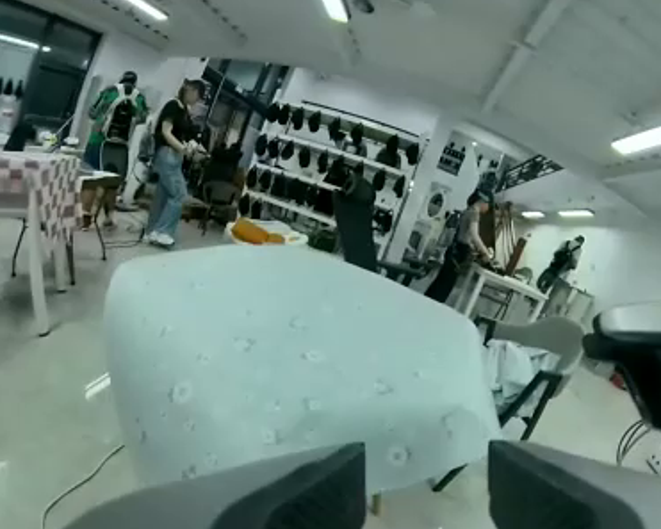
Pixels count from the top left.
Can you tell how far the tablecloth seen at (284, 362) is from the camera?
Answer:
around 28.8 centimeters
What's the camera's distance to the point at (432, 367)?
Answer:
around 34.2 centimeters
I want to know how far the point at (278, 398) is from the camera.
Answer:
around 23.9 centimeters
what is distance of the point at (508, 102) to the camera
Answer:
around 274.0 centimeters
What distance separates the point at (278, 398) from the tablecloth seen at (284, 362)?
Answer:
around 5.3 centimeters
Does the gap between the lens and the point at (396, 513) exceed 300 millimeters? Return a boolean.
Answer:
true
